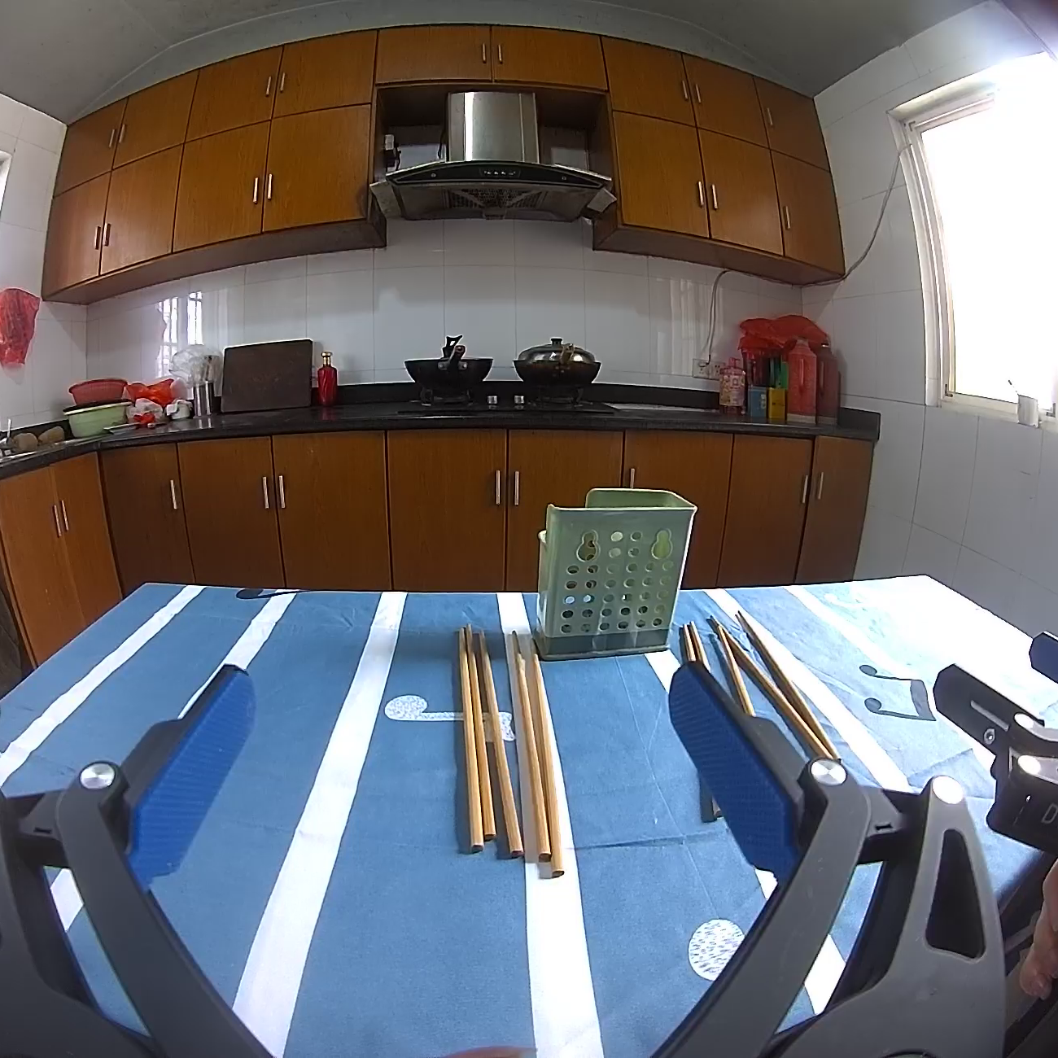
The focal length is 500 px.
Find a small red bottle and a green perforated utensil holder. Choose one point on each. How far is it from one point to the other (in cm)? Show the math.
Small red bottle: at (328, 380), depth ≈ 197.1 cm
Green perforated utensil holder: at (613, 556), depth ≈ 41.7 cm
Difference in the image plane ≈ 95.4 cm
Depth difference = 197.1 − 41.7 = 155.4 cm
Total distance = √(difference in the image plane² + depth difference²) = √(95.4² + 155.4²) = 182.3 cm
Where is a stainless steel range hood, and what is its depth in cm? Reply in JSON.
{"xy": [491, 174], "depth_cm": 141.4}
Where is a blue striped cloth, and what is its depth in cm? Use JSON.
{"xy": [328, 898], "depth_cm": 20.3}
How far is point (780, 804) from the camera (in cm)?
6.2
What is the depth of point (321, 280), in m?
1.93
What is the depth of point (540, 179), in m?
1.43
